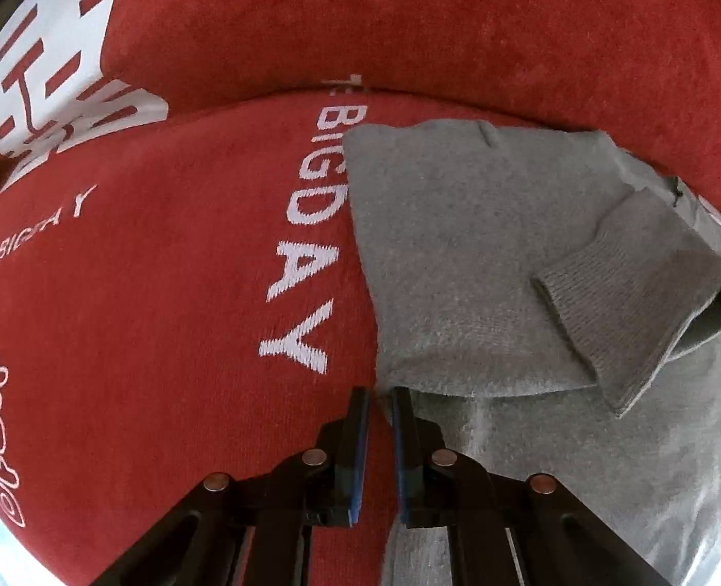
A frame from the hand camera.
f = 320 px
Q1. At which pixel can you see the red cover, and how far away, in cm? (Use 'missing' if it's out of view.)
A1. 147,322, 17.5 cm

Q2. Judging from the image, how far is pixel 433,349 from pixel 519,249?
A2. 8.0 cm

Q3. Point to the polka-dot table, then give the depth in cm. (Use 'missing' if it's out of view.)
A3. missing

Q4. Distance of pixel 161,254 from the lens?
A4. 19.2 cm

